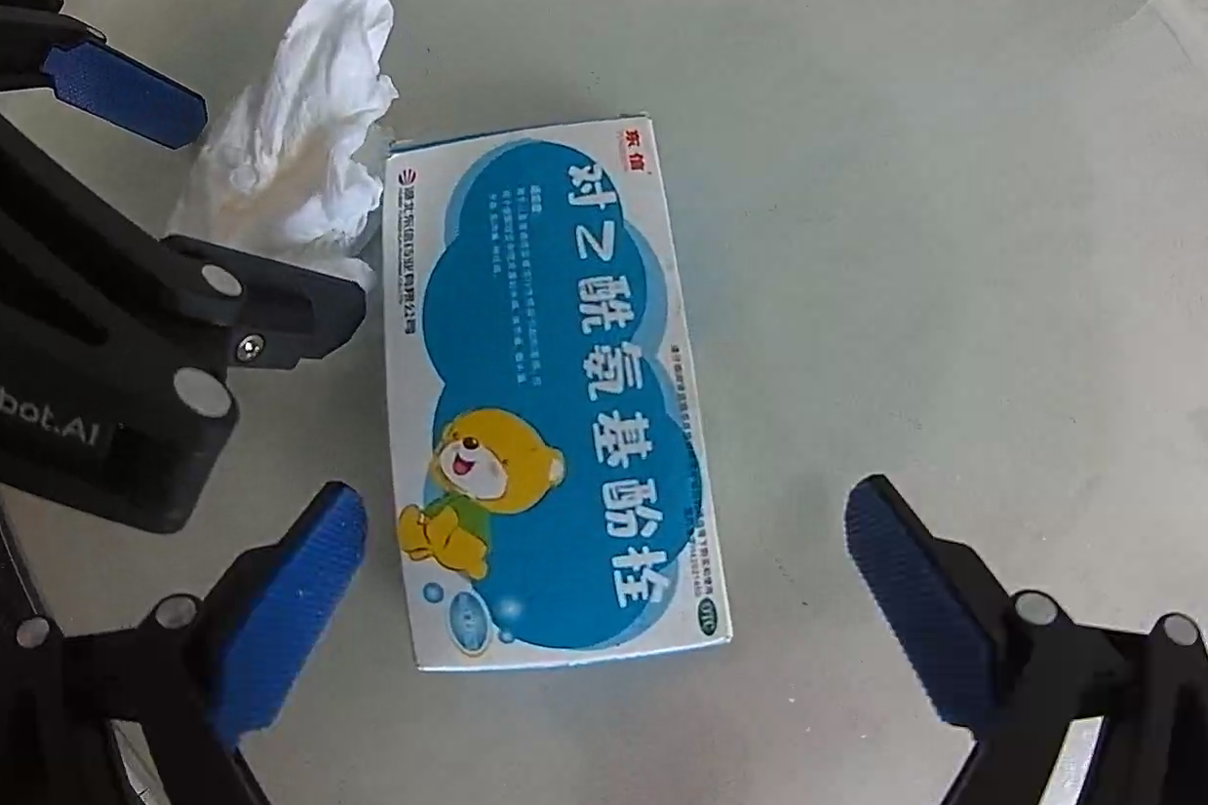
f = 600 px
<question>Find the true width of the medicine box seen at x=551, y=397. In centimetres, please. Leave out the unit.</question>
<answer>5.9</answer>
<question>Depth estimate for the medicine box seen at x=551, y=397, please. In centimetres, please. Leave out the unit.</question>
<answer>10.9</answer>
